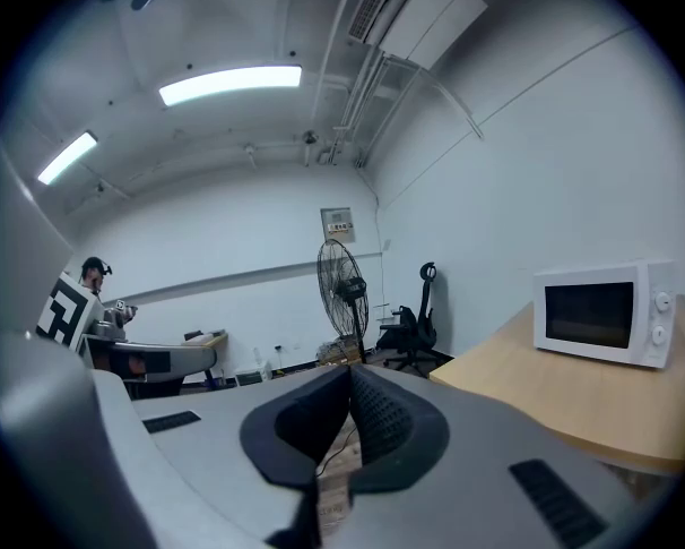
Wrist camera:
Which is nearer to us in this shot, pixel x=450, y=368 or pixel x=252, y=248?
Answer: pixel x=450, y=368
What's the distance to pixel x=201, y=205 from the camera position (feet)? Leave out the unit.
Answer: 7.4
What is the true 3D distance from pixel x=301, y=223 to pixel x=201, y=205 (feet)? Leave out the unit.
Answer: 5.5
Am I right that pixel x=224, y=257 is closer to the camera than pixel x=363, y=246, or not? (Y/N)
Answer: Y.
